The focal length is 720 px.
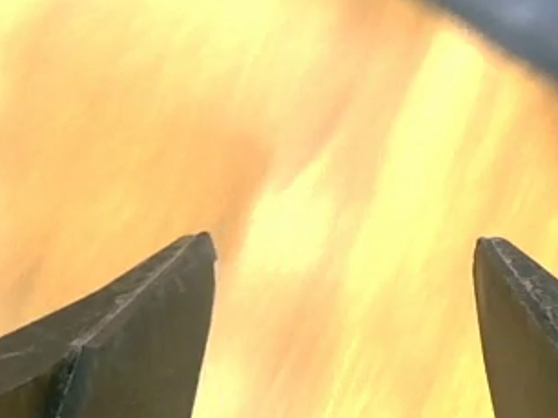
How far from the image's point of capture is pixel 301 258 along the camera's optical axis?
227mm

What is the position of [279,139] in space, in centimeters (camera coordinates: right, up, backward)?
(0.1, 2.1, -21.9)

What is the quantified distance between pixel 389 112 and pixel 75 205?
0.098 metres

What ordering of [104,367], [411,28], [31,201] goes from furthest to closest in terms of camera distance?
[411,28], [31,201], [104,367]

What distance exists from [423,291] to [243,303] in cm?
6.2

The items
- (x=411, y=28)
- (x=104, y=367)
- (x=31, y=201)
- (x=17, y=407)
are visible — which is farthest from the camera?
(x=411, y=28)

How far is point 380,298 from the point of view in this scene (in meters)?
0.237

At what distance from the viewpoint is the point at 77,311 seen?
0.107m

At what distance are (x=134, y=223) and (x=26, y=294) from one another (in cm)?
3.4

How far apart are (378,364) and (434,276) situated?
0.035 metres

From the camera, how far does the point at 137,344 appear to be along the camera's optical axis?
0.369 feet

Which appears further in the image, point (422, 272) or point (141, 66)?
point (422, 272)

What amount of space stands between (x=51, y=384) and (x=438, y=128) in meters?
0.173

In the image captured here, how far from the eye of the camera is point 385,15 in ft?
0.724

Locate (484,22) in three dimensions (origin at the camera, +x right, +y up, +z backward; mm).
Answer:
(68, 62, -229)

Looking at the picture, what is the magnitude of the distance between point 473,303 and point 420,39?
0.308 ft

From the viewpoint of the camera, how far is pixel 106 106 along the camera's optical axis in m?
0.204

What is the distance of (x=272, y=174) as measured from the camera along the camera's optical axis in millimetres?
220

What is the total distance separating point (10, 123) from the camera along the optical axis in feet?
0.651

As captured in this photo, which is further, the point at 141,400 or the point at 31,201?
the point at 31,201

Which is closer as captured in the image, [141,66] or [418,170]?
[141,66]

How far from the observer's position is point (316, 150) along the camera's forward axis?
0.730ft

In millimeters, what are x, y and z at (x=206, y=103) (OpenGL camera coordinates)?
(-20, 31, -211)
